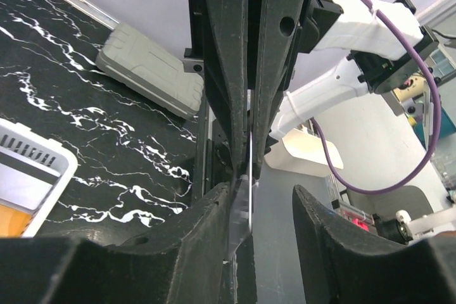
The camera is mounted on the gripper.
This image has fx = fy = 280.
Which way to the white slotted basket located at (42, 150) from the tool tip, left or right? Left
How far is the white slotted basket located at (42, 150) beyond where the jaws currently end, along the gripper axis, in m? 0.133 metres
